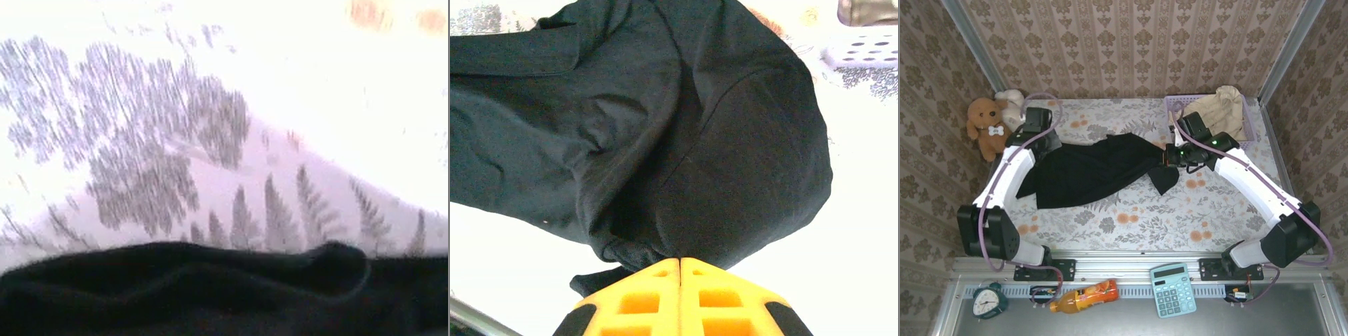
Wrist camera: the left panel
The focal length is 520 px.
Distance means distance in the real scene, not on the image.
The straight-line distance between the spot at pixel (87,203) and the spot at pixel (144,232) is 3.4 centimeters.
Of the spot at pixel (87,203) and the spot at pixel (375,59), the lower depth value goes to the spot at pixel (87,203).
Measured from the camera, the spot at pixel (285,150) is 29.7 centimeters away.
